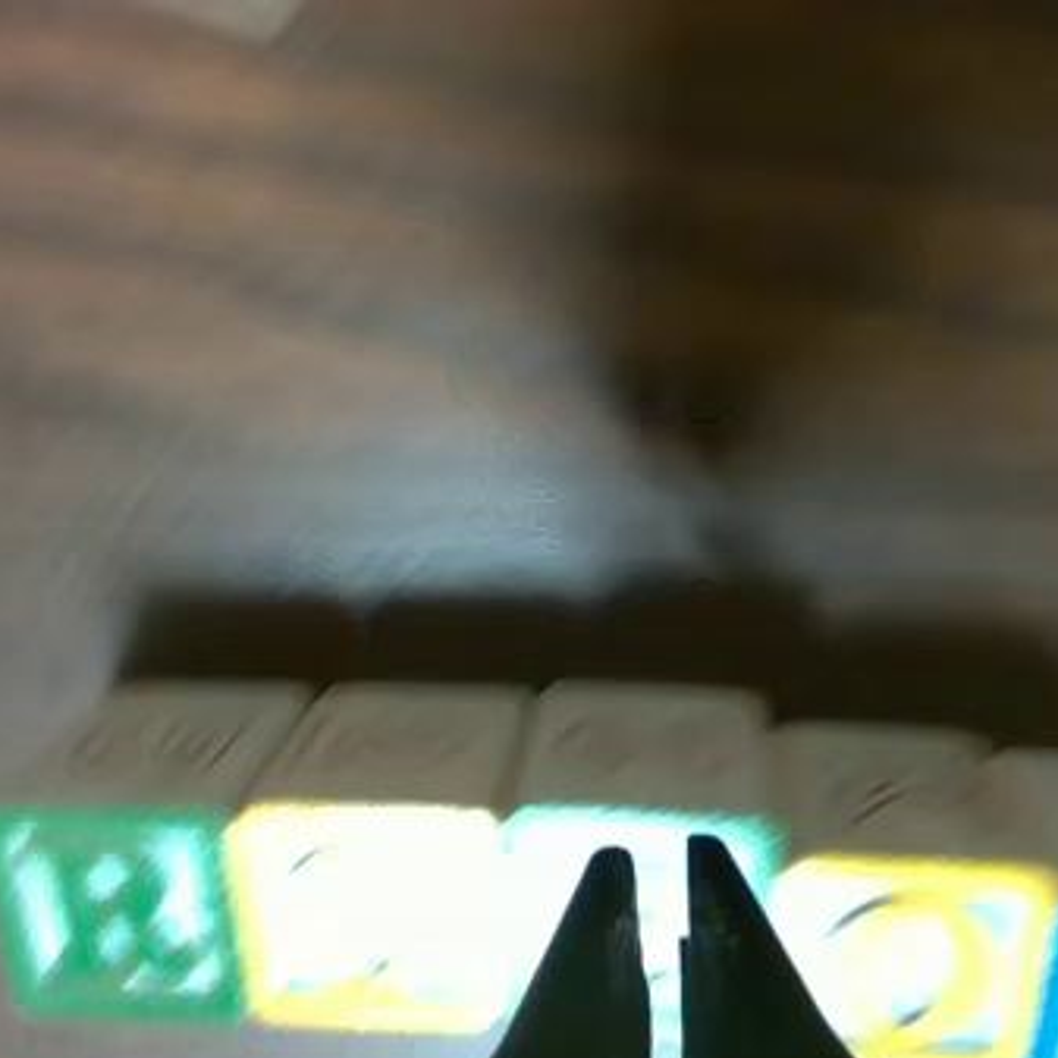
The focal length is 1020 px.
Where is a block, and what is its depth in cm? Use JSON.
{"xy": [98, 833], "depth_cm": 11.3}
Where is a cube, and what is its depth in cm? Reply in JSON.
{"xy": [365, 836], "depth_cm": 11.2}
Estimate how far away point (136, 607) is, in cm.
13.8
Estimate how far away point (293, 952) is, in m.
0.117
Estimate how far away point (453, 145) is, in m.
0.117
